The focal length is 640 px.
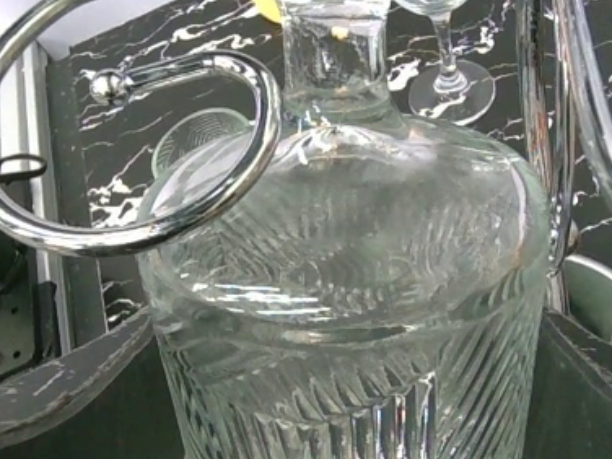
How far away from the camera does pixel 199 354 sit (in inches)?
3.69

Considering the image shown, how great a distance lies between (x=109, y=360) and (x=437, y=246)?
0.054 meters

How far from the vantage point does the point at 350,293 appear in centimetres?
8.4

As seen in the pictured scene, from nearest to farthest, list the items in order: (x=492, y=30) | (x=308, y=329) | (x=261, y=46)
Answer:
(x=308, y=329) < (x=492, y=30) < (x=261, y=46)

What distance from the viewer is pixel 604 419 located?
0.280 ft

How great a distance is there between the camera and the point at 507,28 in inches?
21.00

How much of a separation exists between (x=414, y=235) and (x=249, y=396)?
3.3 cm

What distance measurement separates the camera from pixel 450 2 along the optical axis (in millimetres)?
418

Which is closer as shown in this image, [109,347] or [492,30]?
[109,347]

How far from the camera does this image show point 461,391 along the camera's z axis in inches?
3.60

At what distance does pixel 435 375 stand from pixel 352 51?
1.85 inches

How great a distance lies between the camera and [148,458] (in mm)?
113

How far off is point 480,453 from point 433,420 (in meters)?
0.014

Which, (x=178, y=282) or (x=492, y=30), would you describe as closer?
(x=178, y=282)

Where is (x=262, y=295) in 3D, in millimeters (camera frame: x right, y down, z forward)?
(-6, 9, 86)

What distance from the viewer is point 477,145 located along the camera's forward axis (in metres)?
0.099

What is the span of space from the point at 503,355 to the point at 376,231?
28mm

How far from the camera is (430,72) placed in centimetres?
53.2

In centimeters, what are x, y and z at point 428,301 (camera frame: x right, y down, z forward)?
(1.6, 1.0, 8.3)

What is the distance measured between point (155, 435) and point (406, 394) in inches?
2.01

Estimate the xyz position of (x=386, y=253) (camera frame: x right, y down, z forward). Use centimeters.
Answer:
(1.1, 0.3, 8.6)

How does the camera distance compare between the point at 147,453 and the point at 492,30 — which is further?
the point at 492,30

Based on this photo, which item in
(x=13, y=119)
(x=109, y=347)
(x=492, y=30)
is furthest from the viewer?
(x=13, y=119)
